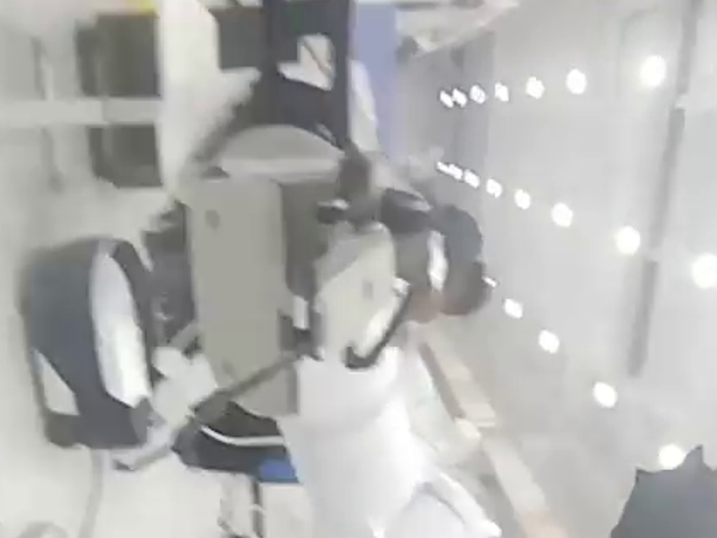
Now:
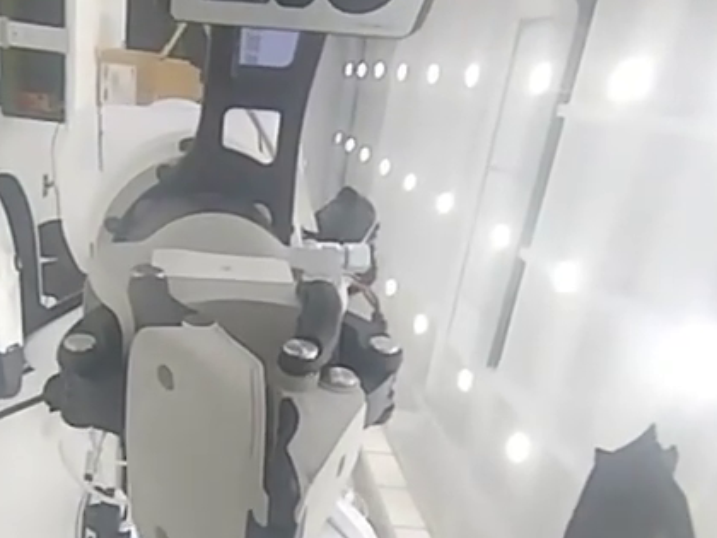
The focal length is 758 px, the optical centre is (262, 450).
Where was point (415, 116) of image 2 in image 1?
[521, 135]
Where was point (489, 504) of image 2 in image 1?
hidden
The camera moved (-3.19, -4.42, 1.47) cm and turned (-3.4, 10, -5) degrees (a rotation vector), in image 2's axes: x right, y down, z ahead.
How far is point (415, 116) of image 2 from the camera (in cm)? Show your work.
Same point in image 1: (521, 135)
Lens distortion: small
With the camera's turn undone = (521, 135) rotated by (3.4, -10, 5) degrees = (412, 115)
Disparity in x = 412 - 415 = -3 px, too small to triangulate
Depth ≈ 701.0 cm
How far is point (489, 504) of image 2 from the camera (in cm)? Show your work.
Same point in image 1: hidden, so can't triangulate
Depth ≈ 632.6 cm
